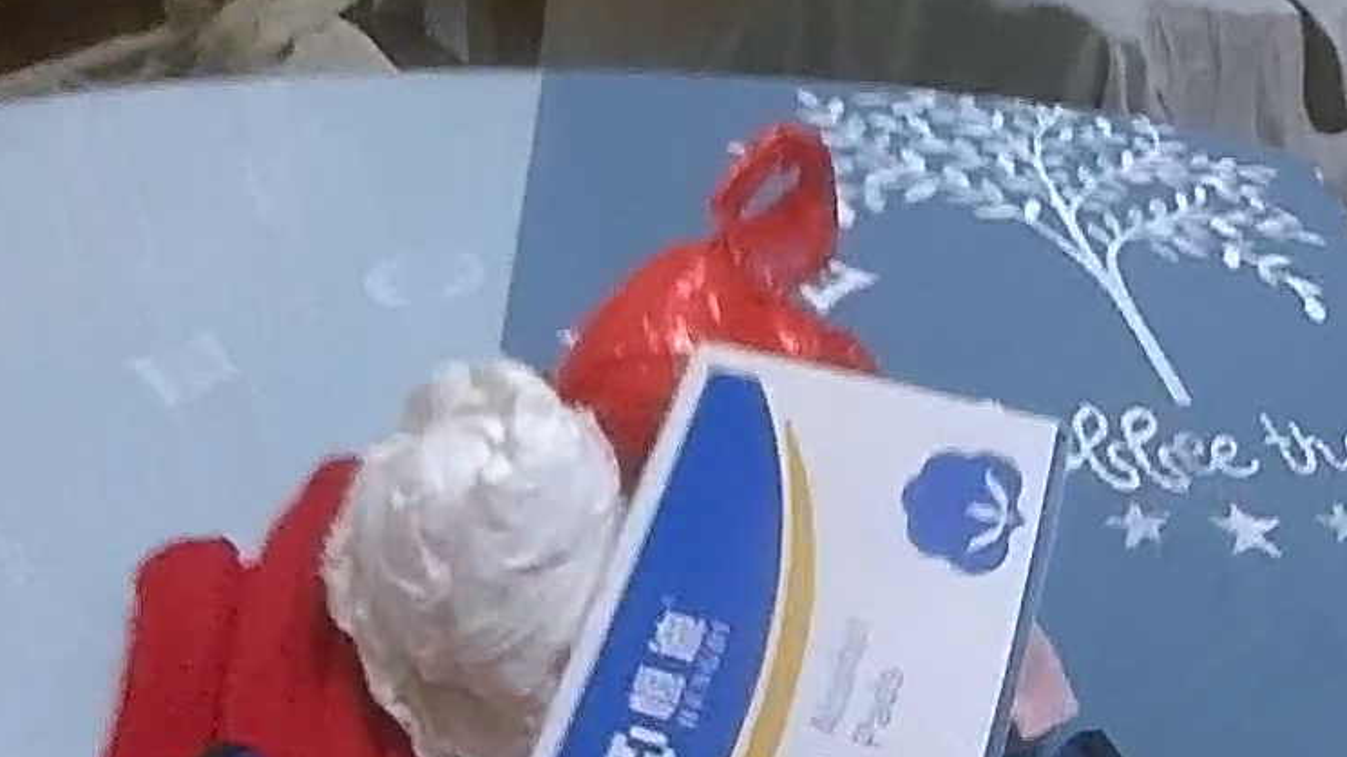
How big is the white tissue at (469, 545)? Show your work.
Physical size ≈ 5.4 cm
Edges: (398, 721), (539, 378)
Size in pixels = √((539 - 398)² + (721 - 378)²) = 371 px
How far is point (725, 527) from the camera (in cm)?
14.4
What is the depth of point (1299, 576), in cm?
21.4
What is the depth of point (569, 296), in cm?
28.4
